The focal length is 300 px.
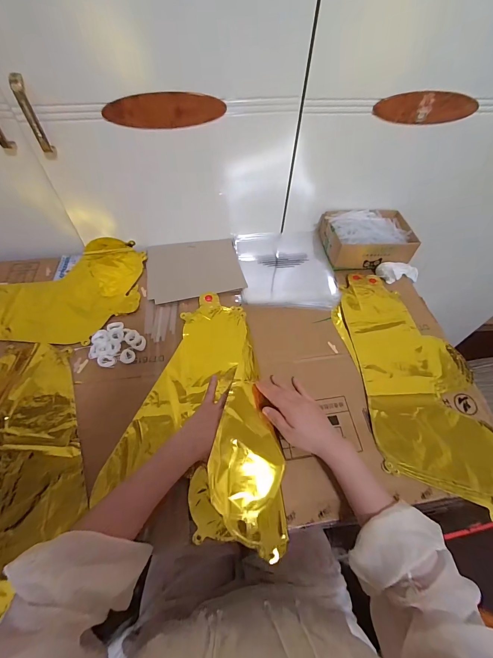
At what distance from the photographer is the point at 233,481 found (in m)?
0.415

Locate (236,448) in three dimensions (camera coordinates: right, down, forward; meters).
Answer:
(-0.015, 0.173, 0.430)

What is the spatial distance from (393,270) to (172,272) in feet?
1.652

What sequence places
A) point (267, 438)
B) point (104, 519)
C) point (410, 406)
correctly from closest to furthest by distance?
point (104, 519)
point (267, 438)
point (410, 406)

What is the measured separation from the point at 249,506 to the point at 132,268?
533mm

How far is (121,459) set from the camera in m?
0.449

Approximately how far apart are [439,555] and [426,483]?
0.115 m

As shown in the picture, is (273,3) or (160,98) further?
(273,3)

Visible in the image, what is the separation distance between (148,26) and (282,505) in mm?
819

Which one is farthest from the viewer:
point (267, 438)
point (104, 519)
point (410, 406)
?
point (410, 406)

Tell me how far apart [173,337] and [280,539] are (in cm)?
36.5

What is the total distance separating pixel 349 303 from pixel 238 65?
0.518 meters

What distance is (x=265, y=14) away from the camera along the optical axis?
1.820 feet

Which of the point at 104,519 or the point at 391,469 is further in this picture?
the point at 391,469

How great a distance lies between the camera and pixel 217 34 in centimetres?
55.9

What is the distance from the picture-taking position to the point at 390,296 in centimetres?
64.1

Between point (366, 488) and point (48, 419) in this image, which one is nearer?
point (366, 488)

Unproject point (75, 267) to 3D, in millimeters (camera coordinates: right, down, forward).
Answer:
(-386, -139, 673)

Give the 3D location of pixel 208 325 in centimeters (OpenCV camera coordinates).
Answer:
(-7.4, -0.6, 57.8)

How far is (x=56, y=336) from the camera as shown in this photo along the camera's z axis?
0.552m

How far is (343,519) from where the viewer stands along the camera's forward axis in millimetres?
425

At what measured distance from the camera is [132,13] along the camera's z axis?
0.511m

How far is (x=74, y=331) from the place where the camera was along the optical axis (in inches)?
22.08
